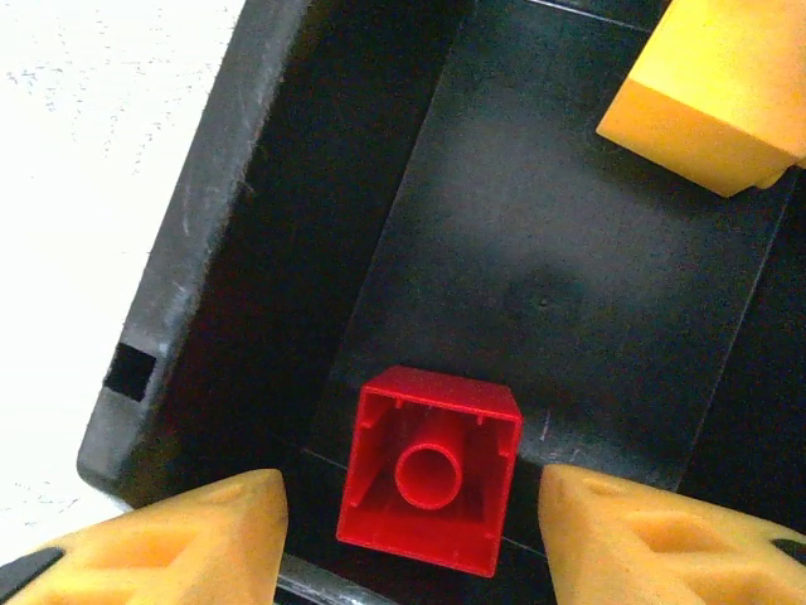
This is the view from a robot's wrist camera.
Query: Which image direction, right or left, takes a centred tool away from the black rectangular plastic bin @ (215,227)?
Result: Right.
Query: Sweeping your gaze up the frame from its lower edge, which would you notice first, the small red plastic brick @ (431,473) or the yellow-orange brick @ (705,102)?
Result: The small red plastic brick.
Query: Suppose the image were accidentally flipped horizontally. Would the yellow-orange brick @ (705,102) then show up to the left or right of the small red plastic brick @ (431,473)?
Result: Left.
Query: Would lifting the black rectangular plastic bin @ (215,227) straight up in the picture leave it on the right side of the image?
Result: No.
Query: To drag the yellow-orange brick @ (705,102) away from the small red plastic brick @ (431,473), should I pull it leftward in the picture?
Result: No.
